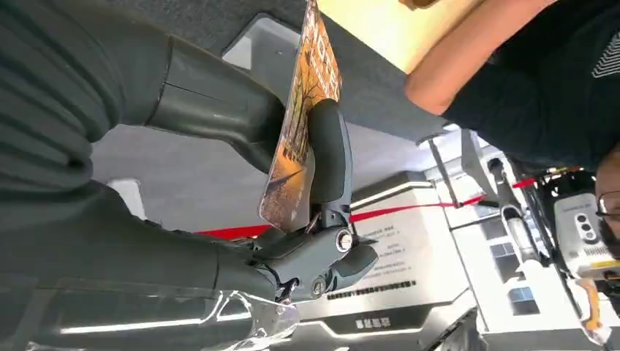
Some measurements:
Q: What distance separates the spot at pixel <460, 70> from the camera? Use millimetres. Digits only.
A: 523
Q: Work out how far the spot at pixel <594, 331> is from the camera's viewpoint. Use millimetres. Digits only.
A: 1426
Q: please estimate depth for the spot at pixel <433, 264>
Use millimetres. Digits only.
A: 4929
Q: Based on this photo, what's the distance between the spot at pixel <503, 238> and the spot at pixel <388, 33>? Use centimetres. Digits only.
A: 590.5
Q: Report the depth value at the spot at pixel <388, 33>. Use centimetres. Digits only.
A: 46.3
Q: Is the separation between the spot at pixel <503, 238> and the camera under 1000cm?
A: Yes.
